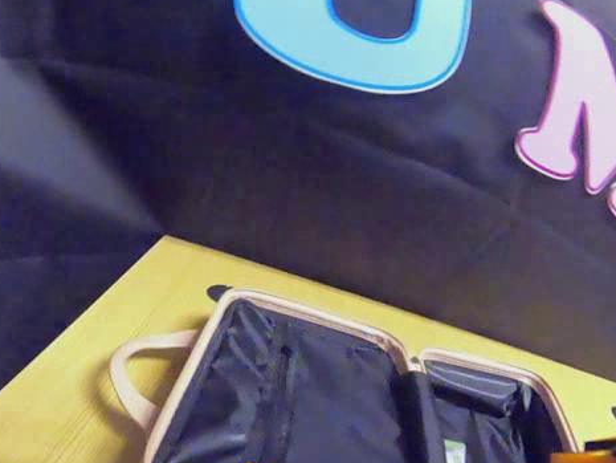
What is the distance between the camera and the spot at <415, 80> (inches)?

Around 19.1 inches.

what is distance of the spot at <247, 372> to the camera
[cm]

Somewhere near 37.8 centimetres.

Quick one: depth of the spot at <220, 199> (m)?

It's 0.605 metres away.

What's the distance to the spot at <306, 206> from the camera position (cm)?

Around 60.1 centimetres.

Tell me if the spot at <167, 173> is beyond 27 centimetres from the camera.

yes

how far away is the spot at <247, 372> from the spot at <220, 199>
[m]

Straight line: 0.313 metres.

